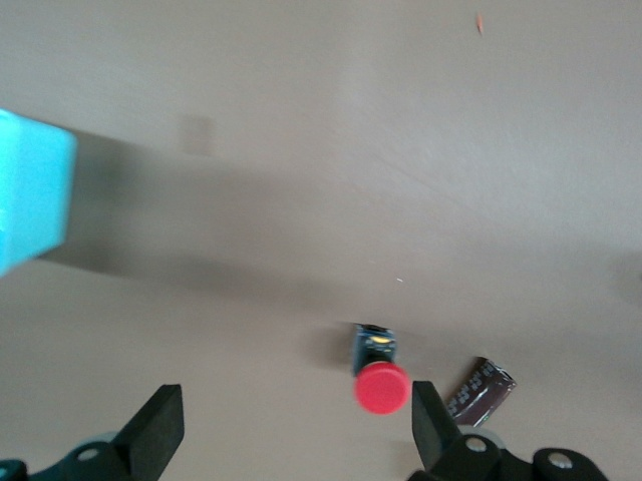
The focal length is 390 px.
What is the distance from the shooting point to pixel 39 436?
34.8 centimetres

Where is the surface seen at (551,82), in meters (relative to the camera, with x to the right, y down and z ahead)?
(0.176, -0.126, 0.299)

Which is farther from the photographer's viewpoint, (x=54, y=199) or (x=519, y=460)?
(x=54, y=199)

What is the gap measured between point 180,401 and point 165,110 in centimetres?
23.2

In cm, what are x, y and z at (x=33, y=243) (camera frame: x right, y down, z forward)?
(-20.9, -0.1, 27.7)

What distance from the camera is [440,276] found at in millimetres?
327

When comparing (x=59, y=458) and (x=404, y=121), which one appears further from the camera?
(x=59, y=458)

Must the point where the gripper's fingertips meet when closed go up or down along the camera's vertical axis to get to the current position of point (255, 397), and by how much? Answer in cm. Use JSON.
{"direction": "down", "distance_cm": 7.4}

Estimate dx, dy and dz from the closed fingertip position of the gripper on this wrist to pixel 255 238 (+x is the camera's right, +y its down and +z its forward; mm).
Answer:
(-46, -67, 154)

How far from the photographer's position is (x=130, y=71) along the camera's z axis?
0.291m

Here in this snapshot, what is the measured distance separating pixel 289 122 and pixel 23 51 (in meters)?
0.203

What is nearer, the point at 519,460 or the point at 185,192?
the point at 519,460

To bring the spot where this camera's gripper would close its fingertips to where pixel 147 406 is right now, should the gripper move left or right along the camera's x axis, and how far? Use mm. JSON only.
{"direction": "left", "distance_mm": 49}

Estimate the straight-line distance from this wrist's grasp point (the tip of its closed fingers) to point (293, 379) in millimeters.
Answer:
188

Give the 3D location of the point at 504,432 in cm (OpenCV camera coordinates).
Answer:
(16.7, 17.4, 35.7)

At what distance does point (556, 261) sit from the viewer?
327 millimetres

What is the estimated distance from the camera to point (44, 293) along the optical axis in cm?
32.3

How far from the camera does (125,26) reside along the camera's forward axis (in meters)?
0.285

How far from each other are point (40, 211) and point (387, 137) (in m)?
0.262

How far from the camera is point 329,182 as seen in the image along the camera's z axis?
0.310 meters

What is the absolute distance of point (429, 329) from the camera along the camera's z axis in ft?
1.103

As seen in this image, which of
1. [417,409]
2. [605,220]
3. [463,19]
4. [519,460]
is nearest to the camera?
[519,460]

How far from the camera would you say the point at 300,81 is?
11.62 inches

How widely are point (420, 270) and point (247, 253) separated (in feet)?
0.476

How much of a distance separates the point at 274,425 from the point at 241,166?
23.1 cm

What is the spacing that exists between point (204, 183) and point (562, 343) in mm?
336

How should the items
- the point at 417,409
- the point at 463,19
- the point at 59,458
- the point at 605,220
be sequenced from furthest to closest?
the point at 59,458, the point at 605,220, the point at 463,19, the point at 417,409
